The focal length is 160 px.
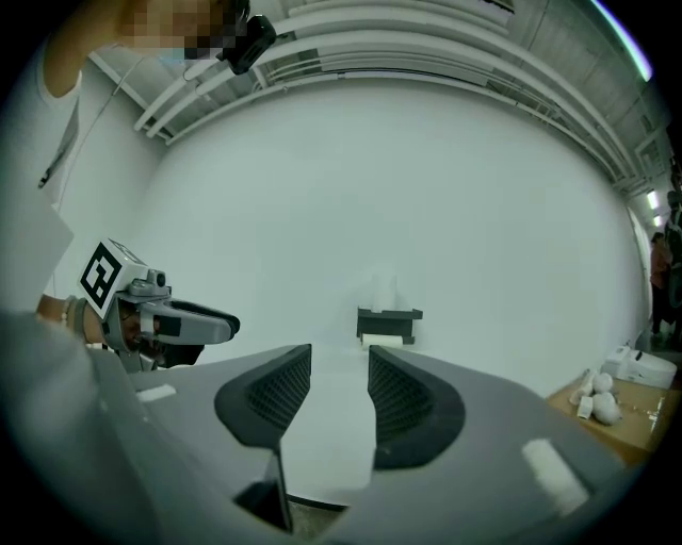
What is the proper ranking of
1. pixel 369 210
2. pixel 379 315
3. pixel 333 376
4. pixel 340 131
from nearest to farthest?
pixel 379 315 → pixel 333 376 → pixel 369 210 → pixel 340 131

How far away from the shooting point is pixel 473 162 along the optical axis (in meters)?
0.520

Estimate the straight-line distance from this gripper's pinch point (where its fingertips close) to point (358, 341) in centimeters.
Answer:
39.6

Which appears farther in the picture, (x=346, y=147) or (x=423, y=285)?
(x=346, y=147)

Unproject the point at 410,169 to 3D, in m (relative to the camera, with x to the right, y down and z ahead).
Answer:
(0.280, -0.389, 0.547)

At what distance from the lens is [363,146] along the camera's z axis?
0.597 metres

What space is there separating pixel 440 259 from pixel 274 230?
0.591 metres

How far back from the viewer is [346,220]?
0.537m

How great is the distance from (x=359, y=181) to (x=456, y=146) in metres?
0.531

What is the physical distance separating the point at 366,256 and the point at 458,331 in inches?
15.31

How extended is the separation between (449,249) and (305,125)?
0.916 m

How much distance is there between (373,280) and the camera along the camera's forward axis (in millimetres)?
488

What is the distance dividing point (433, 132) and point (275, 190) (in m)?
0.793

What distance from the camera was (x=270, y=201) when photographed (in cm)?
59.9

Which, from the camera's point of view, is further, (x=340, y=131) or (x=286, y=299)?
(x=340, y=131)

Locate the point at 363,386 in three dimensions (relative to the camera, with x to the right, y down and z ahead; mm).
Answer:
(74, 368, 428)

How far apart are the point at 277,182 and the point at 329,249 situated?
394 millimetres

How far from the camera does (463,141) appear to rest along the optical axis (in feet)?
1.797

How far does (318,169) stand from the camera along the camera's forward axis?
0.599 m

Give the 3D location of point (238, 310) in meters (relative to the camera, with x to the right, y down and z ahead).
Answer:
(-0.377, 0.157, 0.530)

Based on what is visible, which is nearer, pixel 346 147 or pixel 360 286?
pixel 360 286

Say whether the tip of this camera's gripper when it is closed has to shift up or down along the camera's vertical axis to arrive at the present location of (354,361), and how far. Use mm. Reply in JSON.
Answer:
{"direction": "down", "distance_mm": 232}

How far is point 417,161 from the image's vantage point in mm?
552

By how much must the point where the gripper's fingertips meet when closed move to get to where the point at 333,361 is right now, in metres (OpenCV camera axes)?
(-0.014, 0.236, 0.349)

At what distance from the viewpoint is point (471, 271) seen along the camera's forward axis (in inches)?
17.76

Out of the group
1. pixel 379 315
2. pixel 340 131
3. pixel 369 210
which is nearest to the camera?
pixel 379 315

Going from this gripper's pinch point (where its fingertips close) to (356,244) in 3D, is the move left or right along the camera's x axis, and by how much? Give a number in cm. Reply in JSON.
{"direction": "right", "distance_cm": 6.1}
